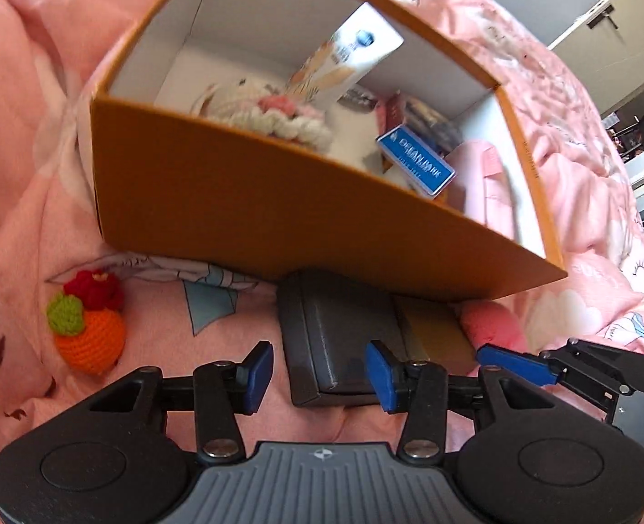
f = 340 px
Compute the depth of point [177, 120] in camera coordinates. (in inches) 3.4 inches.
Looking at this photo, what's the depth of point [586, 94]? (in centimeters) 100.3 centimeters.
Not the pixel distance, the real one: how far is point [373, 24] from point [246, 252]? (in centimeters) 17.9 centimeters.
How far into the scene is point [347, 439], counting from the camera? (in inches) 7.1 inches.
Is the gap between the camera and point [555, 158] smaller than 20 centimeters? No.
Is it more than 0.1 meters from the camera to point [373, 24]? Yes.
